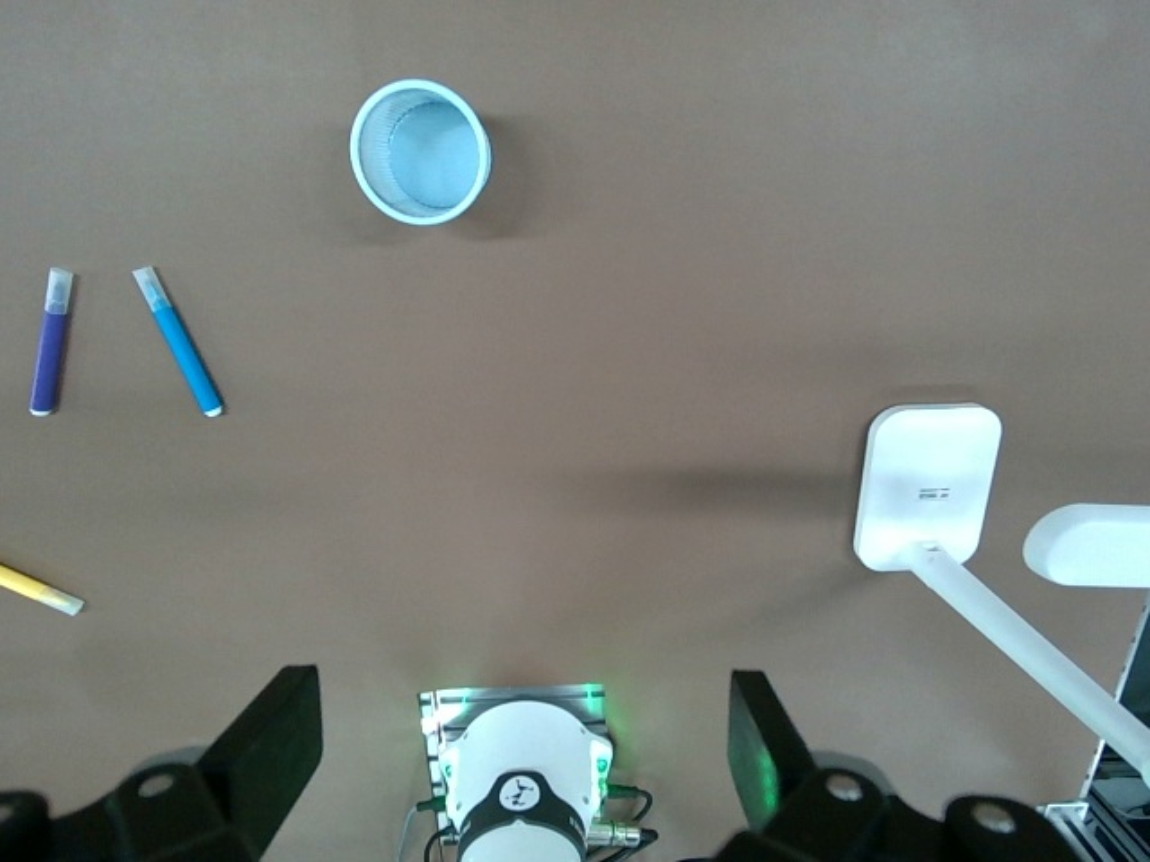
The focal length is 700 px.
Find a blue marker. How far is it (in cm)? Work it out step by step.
Location: (166, 315)
Edges: (140, 267), (216, 416)
Apparent size = √((216 − 140)² + (416 − 267)²) = 167 px
True size ≈ 13.5 cm
Distance from the camera = focal length × true size / apparent size = 700 × 13.5 / 167 = 56.6 cm
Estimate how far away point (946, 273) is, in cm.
59.5
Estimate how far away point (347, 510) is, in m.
0.655
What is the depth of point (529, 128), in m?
0.542
